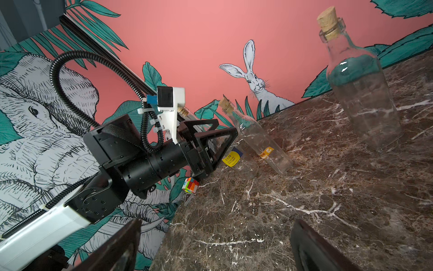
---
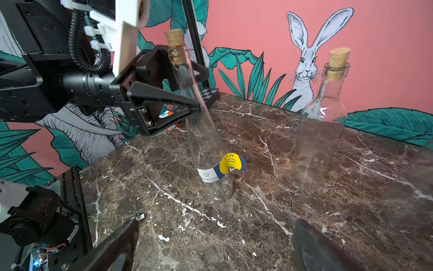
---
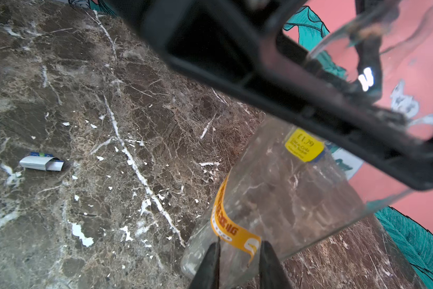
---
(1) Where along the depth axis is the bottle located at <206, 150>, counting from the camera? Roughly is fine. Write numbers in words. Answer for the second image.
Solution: Two hundred fifty-two millimetres.
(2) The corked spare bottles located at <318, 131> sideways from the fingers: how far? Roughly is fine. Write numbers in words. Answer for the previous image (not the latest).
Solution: One hundred sixty-nine millimetres right.
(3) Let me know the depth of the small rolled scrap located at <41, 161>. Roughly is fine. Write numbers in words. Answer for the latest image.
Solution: Two hundred millimetres.
